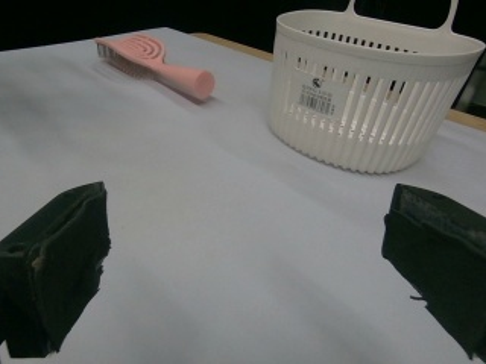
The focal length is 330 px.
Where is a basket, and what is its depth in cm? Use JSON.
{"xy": [369, 76], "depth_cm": 22.9}
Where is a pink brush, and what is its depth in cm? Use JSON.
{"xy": [135, 52], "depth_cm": 44.2}
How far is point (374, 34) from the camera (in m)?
0.31
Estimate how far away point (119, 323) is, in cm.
16.5
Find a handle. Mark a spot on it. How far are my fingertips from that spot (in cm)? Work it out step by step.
Where the fingertips would meet: pixel (238, 200), depth ≈ 11.2 cm
Handle: pixel (192, 79), depth ≈ 36.1 cm
Forward = object depth - fingertip depth = 36.1 - 11.2 = 24.9 cm
Right of the fingertips ≈ -3.1 cm
Down from the fingertips ≈ -11.8 cm
Total distance = √(forward² + right² + down²) = √(24.9² + (-3.1)² + (-11.8)²) = 27.7 cm
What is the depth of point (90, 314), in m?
0.17
